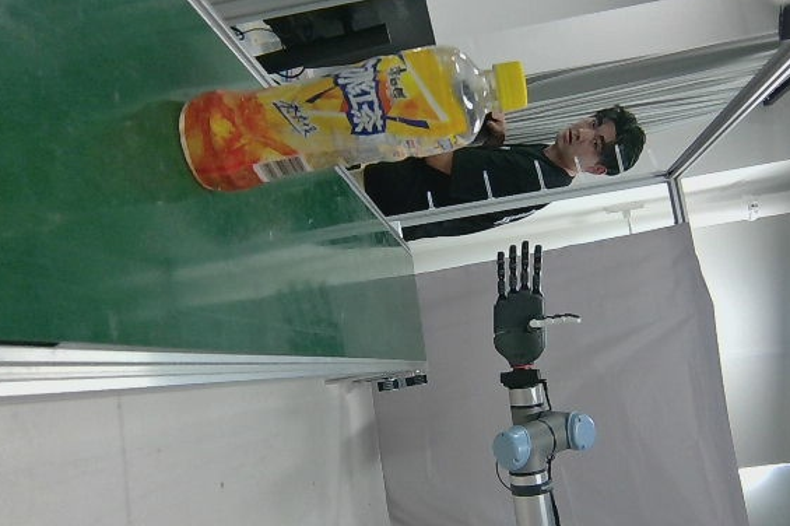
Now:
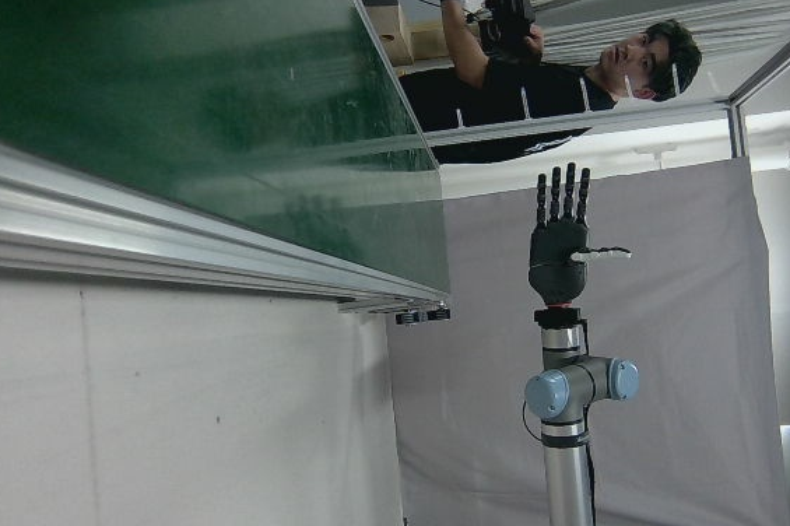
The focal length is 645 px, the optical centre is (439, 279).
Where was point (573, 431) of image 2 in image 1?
[537, 480]
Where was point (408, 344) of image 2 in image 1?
[394, 407]
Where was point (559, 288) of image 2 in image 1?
[522, 352]
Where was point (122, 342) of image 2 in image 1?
[147, 426]
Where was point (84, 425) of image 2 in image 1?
[122, 493]
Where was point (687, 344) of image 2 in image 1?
[647, 395]
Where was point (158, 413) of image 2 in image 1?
[175, 481]
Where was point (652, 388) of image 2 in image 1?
[618, 436]
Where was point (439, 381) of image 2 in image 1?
[423, 440]
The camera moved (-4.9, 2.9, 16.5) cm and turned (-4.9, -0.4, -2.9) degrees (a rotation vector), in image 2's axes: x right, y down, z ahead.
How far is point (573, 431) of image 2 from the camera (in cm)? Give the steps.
Same point in image 1: (537, 480)
Lens distortion: small
Without the rotation = (537, 480) rotated by (4.9, 0.4, 2.9) degrees = (531, 426)
Disparity in x = 531 - 573 = -42 px
Pixels from centre = 531 - 439 = 92 px
Depth = (focal length × move right - pixels from centre × move ahead) / disparity = (645 × (-4.9) - 92 × 16.5) / (-42) = (-3160.5 - 1518) / (-42) = -4678.5 / (-42) = 111.4 cm
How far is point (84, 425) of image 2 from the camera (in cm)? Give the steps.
Same point in image 1: (122, 493)
Lens distortion: small
Without the rotation = (122, 493) rotated by (4.9, 0.4, 2.9) degrees = (126, 417)
Disparity in x = 126 - 84 = 42 px
Pixels from centre = 126 - 439 = -313 px
Depth = (focal length × move right - pixels from centre × move ahead) / disparity = (645 × (-4.9) - (-313) × 16.5) / 42 = (-3160.5 - (-5164.5)) / 42 = 2004 / 42 = 47.7 cm
